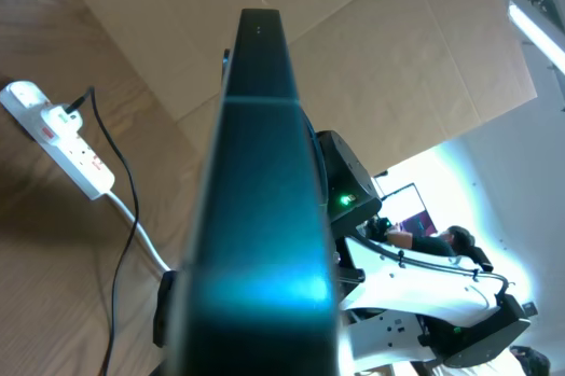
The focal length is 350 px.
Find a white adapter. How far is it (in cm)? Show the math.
Location: (52, 124)
Endpoints: (46, 150), (81, 117)
Size in pixels = sqrt((81 - 46)^2 + (150 - 117)^2) = 48 px
True size ≈ 7.0 cm
Depth = focal length * true size / size in pixels = 350 * 7.0 / 48 = 51.0 cm
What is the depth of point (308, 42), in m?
0.82
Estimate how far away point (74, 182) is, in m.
0.55
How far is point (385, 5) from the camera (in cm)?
75.9
